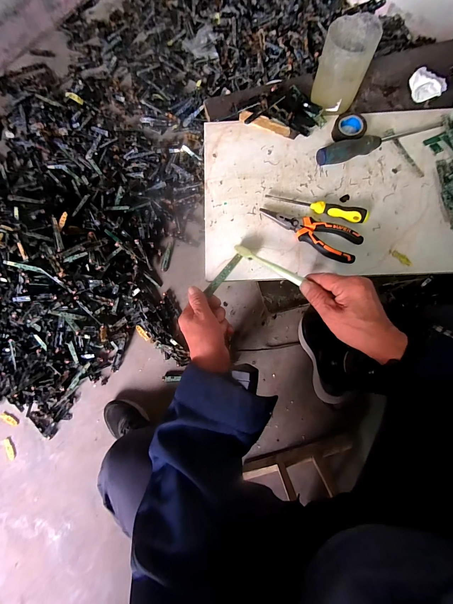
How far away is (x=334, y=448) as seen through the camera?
693 millimetres

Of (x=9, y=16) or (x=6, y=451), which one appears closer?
(x=6, y=451)

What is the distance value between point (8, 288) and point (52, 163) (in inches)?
19.95

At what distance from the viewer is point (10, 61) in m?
1.003

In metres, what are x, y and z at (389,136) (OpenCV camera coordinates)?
(0.278, -0.282, 0.448)

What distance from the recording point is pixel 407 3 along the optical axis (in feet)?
2.842

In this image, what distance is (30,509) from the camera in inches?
27.96

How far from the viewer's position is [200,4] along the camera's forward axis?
101.3 centimetres

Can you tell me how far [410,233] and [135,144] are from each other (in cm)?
91.2

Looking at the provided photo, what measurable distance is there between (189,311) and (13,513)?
0.860 m

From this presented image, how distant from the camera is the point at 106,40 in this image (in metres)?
1.037

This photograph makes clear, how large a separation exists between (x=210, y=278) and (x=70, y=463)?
73.7 centimetres

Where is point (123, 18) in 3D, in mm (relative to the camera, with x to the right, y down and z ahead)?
(-406, -1117, 1037)

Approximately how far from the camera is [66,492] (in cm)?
72.9

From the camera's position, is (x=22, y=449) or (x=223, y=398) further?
(x=22, y=449)

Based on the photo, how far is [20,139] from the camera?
0.941 meters

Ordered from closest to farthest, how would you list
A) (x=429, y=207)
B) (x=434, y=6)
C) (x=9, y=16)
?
(x=429, y=207) < (x=434, y=6) < (x=9, y=16)

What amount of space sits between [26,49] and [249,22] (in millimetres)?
863

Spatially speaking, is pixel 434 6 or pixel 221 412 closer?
pixel 221 412

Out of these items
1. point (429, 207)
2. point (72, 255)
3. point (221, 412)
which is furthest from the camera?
point (72, 255)

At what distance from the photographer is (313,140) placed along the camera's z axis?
0.445 meters

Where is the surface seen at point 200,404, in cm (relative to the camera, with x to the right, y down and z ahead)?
(-2.9, 11.4, 29.2)

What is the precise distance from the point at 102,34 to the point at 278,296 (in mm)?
1347
